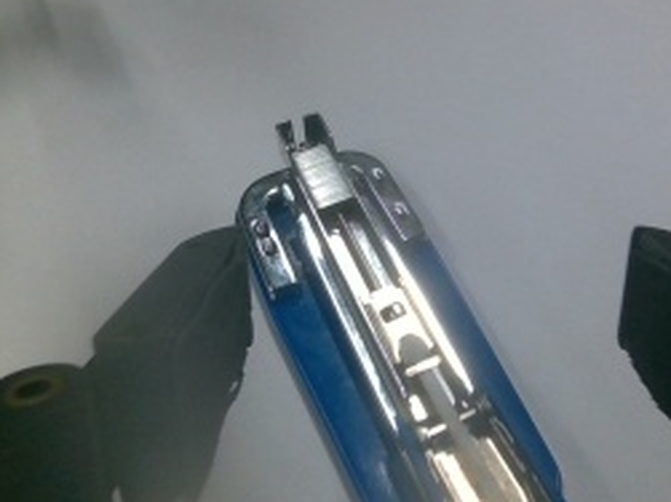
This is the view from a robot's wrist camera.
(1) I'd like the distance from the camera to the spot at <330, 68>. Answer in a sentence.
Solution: Measured from the camera, the spot at <330, 68> is 26.2 centimetres away.
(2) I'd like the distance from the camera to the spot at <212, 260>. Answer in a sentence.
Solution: Measured from the camera, the spot at <212, 260> is 8.7 centimetres away.
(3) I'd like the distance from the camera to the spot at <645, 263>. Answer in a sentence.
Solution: Measured from the camera, the spot at <645, 263> is 8.6 centimetres away.
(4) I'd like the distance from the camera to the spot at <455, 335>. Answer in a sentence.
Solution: Measured from the camera, the spot at <455, 335> is 15.4 centimetres away.
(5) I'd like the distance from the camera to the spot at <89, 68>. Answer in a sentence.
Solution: Measured from the camera, the spot at <89, 68> is 27.7 centimetres away.
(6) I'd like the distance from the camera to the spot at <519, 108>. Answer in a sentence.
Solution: Measured from the camera, the spot at <519, 108> is 23.7 centimetres away.
